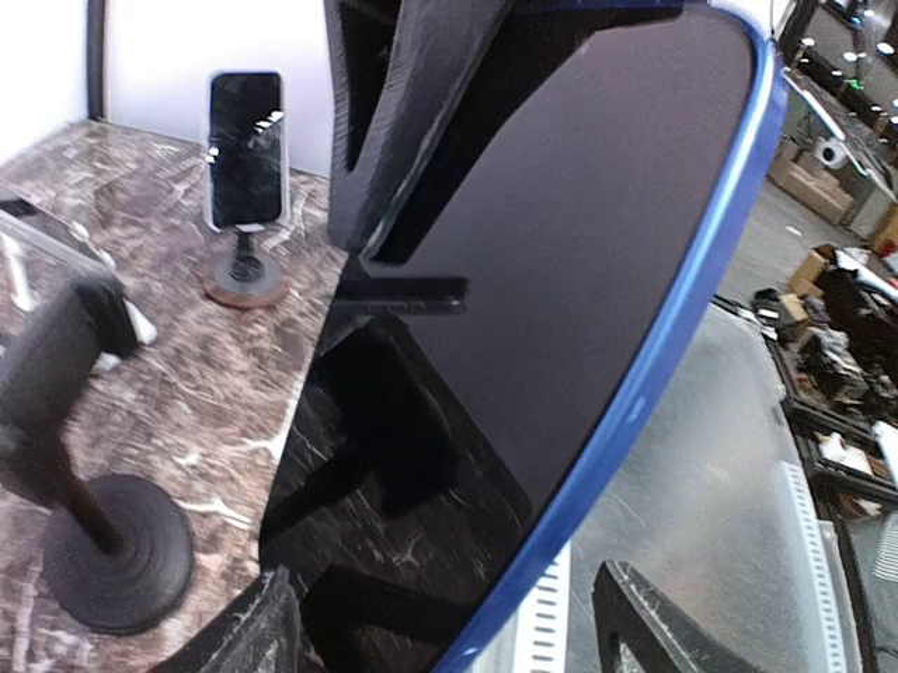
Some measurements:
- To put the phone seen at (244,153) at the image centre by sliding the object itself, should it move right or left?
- Right.
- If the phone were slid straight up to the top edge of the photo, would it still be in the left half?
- Yes.
